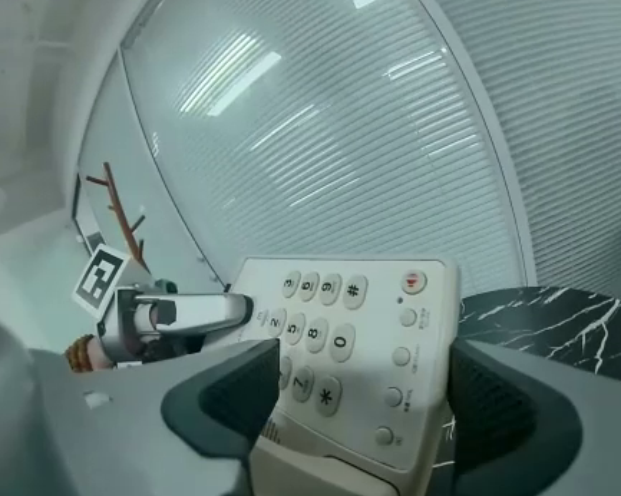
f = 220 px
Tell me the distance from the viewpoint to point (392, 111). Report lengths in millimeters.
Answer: Close to 464 mm.
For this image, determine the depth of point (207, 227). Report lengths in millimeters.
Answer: Estimated at 903 mm.
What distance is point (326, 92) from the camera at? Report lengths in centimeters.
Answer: 51.1 cm, roughly.
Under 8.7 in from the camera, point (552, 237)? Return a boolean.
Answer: false
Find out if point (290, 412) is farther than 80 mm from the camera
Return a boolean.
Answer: true
